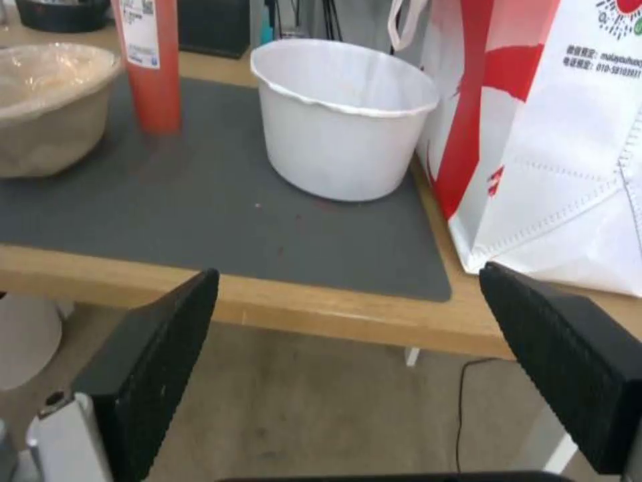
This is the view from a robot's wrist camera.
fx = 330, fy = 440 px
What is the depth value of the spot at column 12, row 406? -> 98.6cm
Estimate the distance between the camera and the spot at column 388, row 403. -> 118.3cm
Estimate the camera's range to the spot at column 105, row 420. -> 6.9cm
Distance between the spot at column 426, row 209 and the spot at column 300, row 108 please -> 17.9cm
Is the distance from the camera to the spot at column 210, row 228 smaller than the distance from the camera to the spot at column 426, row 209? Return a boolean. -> True
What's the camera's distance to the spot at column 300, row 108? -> 32.7cm
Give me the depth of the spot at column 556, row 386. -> 8.8cm
